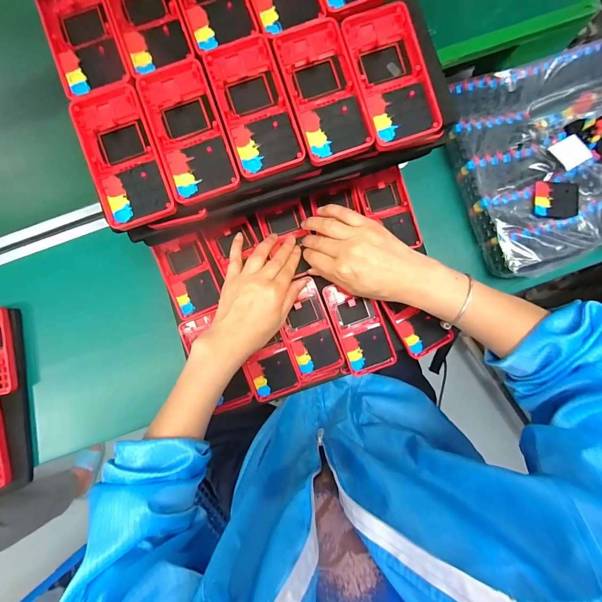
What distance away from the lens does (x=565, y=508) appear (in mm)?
230

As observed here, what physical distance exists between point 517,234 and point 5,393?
73.3 centimetres

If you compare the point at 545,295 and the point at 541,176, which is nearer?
the point at 541,176

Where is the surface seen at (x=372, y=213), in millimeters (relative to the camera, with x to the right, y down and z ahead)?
(96, -117, 415)

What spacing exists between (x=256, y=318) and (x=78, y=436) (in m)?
0.40

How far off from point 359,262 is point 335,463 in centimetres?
24.4

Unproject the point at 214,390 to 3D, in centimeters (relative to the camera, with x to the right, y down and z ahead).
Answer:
(-9.3, 9.6, 33.1)

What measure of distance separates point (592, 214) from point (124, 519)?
643 millimetres

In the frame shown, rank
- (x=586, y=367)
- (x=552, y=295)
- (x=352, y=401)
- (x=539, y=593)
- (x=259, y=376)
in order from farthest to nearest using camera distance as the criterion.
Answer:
(x=552, y=295), (x=352, y=401), (x=259, y=376), (x=586, y=367), (x=539, y=593)

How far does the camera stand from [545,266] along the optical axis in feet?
1.34

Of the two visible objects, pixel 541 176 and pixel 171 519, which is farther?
pixel 541 176

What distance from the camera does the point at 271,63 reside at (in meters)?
0.28

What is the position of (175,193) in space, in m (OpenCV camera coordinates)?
(-0.115, -0.098, 0.282)

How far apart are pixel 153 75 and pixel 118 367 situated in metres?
0.48

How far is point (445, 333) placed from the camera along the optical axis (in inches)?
15.87

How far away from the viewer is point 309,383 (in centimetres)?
40.7

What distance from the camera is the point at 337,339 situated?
0.40m

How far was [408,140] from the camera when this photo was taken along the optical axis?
29.2 centimetres

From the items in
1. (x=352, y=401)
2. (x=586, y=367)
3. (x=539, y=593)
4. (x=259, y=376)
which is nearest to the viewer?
(x=539, y=593)

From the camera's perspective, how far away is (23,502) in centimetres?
92.5

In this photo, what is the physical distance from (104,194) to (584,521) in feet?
1.52

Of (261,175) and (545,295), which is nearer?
(261,175)

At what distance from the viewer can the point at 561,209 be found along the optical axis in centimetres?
40.3
